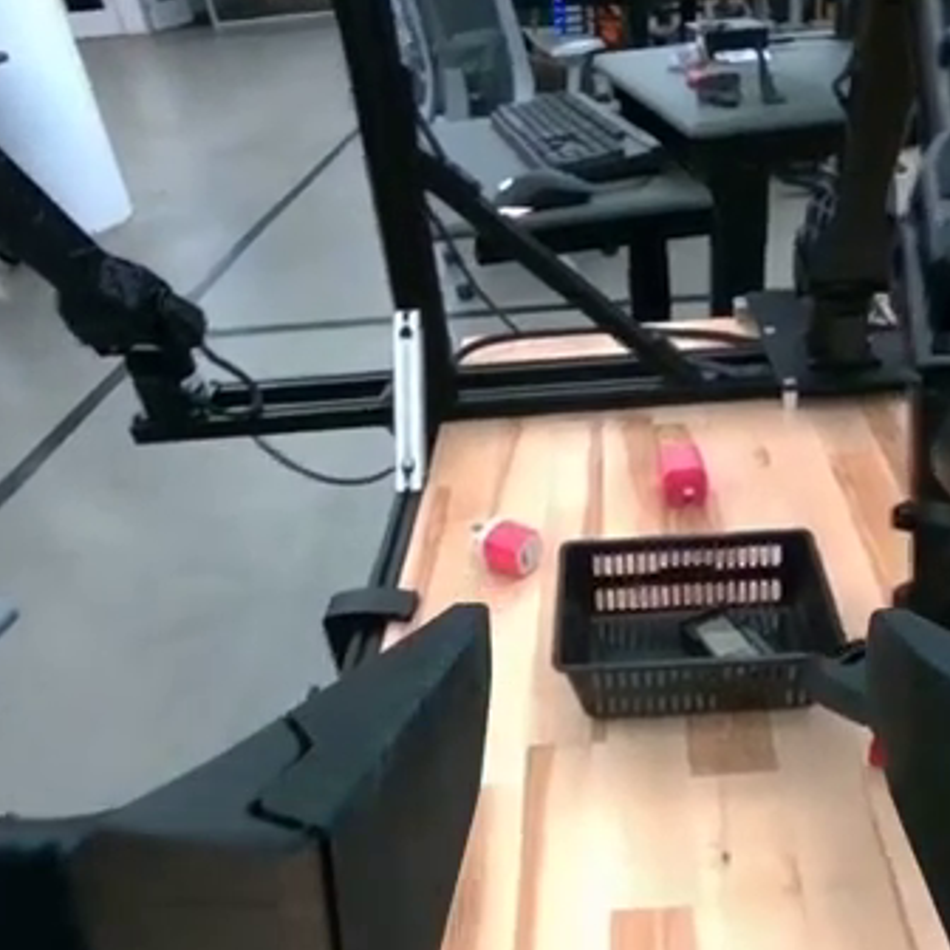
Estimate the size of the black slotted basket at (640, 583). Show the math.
True size ≈ 15.7 cm
Edges: (559, 632), (838, 617)
Apparent size = √((838 - 559)² + (632 - 617)²) = 279 px
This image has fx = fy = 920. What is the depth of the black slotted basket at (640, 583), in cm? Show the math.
Depth = focal length × true size / apparent size = 920 × 15.7 / 279 = 51.8 cm
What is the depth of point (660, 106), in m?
1.222
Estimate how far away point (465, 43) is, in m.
3.025
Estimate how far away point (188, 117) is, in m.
5.558
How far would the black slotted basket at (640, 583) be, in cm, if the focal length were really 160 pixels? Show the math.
Depth = focal length × true size / apparent size = 160 × 15.7 / 279 = 9.0 cm
